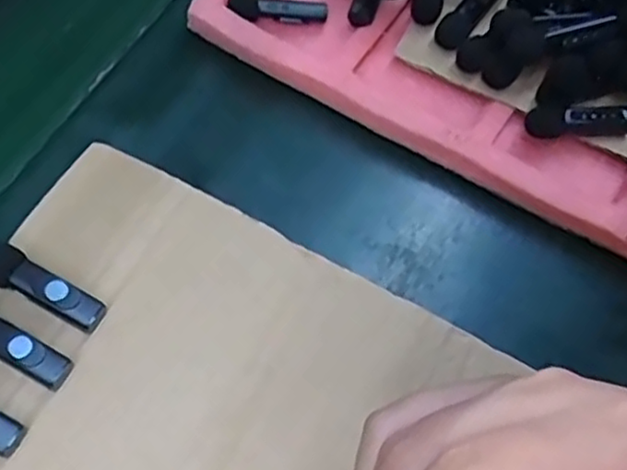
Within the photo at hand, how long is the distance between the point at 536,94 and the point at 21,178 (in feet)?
1.044

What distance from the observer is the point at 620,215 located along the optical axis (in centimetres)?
41.3

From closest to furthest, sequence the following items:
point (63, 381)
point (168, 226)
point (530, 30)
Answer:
point (63, 381) < point (168, 226) < point (530, 30)

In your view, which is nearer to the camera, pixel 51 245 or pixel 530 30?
pixel 51 245

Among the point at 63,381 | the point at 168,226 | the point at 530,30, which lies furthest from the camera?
the point at 530,30

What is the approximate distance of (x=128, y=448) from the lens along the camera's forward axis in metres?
0.317

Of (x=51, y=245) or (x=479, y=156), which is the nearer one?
(x=51, y=245)

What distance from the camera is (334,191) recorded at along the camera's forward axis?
1.417 feet

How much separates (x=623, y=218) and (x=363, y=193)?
0.151 meters

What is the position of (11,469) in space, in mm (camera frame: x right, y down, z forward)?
(-132, 103, 303)

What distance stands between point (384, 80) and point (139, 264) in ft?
0.641

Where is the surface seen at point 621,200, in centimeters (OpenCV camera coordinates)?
(18.1, -2.0, 41.9)

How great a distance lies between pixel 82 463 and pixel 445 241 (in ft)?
0.773

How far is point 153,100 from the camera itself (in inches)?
17.68

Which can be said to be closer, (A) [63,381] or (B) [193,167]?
(A) [63,381]

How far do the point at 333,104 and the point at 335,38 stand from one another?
0.046 m

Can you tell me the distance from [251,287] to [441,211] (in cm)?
14.1

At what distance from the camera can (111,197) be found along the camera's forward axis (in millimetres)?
360

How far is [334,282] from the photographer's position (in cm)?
35.9

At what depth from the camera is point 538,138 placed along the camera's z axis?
1.416 feet

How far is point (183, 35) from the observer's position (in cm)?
47.1

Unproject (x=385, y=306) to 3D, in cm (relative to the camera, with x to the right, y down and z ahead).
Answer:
(3.6, 3.6, 35.5)

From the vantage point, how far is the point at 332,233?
0.419m
